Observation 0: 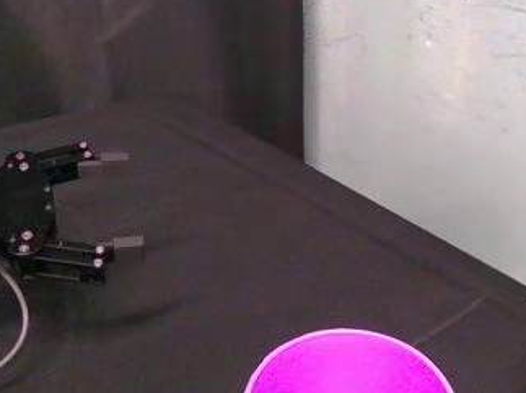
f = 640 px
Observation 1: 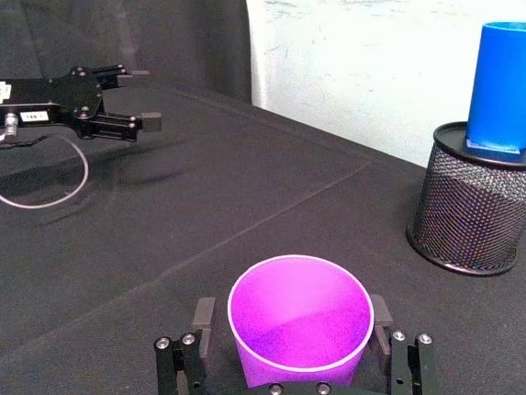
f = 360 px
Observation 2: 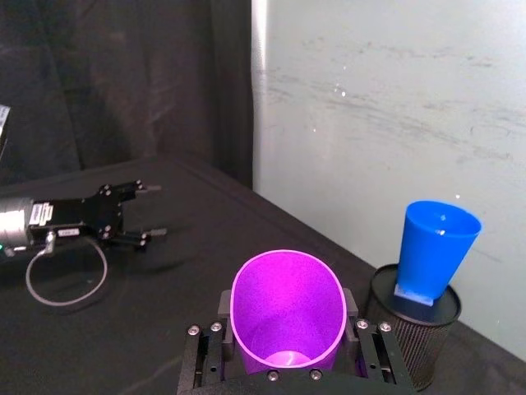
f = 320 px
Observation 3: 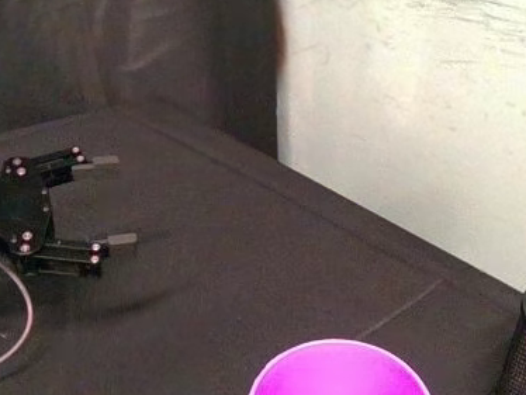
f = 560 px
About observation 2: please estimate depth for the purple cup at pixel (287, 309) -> About 171 mm.
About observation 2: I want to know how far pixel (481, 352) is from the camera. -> About 369 mm.
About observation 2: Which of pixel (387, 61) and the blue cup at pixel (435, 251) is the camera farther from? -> Pixel (387, 61).
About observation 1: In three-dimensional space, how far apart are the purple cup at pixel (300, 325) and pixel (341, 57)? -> About 737 mm.
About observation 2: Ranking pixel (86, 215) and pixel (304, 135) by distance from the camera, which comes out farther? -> Pixel (304, 135).
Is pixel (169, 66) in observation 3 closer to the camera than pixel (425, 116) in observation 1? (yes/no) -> No.
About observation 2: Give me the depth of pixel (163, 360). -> About 348 mm.
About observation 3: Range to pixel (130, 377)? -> About 387 mm.
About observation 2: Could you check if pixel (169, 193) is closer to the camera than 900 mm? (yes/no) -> Yes.
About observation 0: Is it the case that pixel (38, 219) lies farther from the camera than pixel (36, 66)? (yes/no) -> No.
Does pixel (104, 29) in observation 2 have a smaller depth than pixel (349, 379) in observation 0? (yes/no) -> No.
